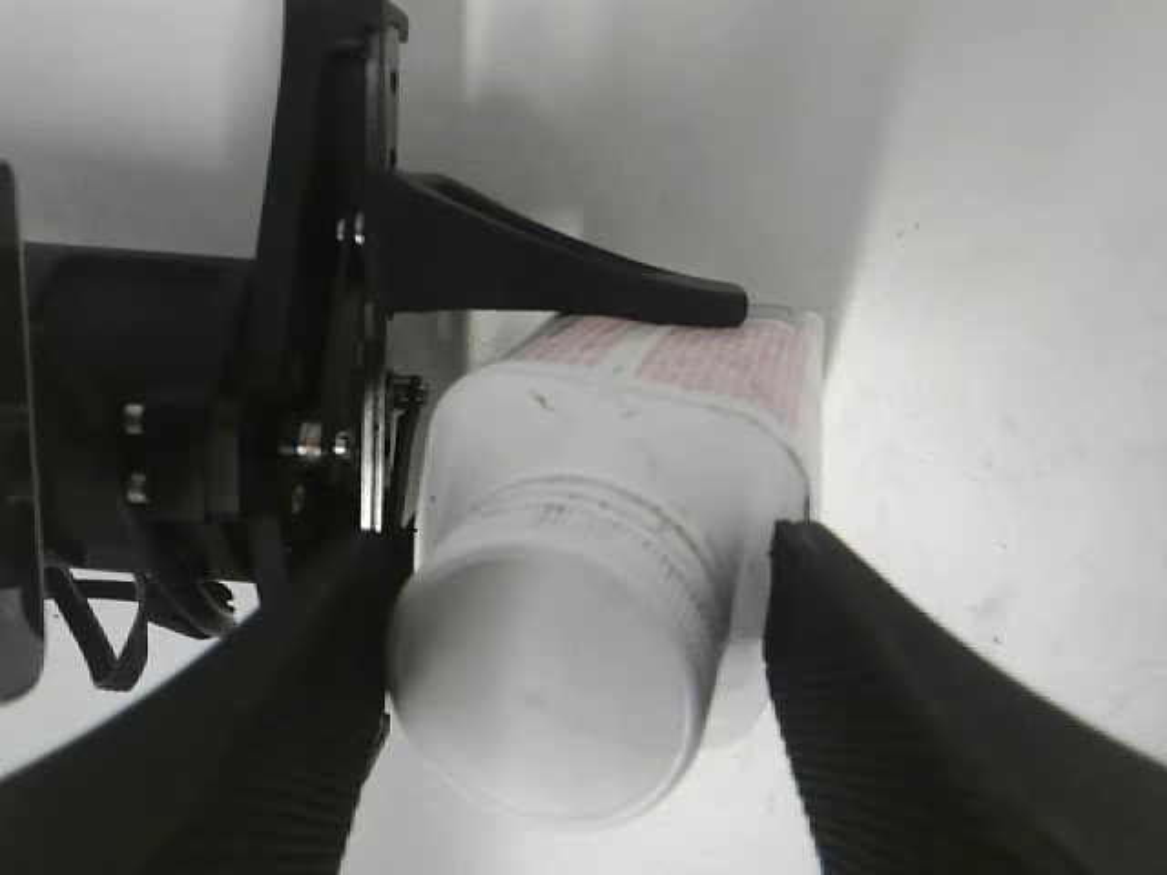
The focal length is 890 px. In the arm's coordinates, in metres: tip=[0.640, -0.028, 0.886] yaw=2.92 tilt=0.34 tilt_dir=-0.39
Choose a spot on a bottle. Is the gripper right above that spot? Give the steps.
Bottle: at (613, 473)
Spot straight below the gripper: (578, 591)
Offset right in the image ~ 0.006 m
Offset up in the image ~ 0.021 m
Image right, in the arm's axes = (cos(yaw), sin(yaw)) = (cos(2.92), sin(2.92)) = (-0.976, 0.220)
Image up, in the arm's axes = (-sin(yaw), cos(yaw)) = (-0.220, -0.976)
Move = offset right * image right + offset up * image up = 0.006 * (-0.976, 0.220) + 0.021 * (-0.220, -0.976) = (-0.010, -0.019) m
Target = tip + move = (0.640, -0.028) + (-0.010, -0.019) = (0.630, -0.047) m
Length of the move = sqrt((-0.010)**2 + (-0.019)**2) = 0.021 m
Lined up (within 0.02 m)? 0.021 >= 0.02, so no
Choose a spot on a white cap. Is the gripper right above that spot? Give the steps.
White cap: at (553, 664)
Spot straight below the gripper: (578, 591)
Offset right in the image ~ 0.005 m, ignoring height (the point only appears left of the landing spot because of the viewpoint)
Offset up in the image ~ 0.007 m, ignoring height (the point only appears below the landing spot because of the viewpoint)
Image right, in the arm's axes = (cos(yaw), sin(yaw)) = (cos(2.92), sin(2.92)) = (-0.976, 0.220)
Image up, in the arm's axes = (-sin(yaw), cos(yaw)) = (-0.220, -0.976)
Move = offset right * image right + offset up * image up = 0.005 * (-0.976, 0.220) + 0.007 * (-0.220, -0.976) = (-0.006, -0.006) m
Target = tip + move = (0.640, -0.028) + (-0.006, -0.006) = (0.634, -0.034) m
Length of the move = sqrt((-0.006)**2 + (-0.006)**2) = 0.008 m
Lined up (within 0.02 m)? 0.008 < 0.02, so yes
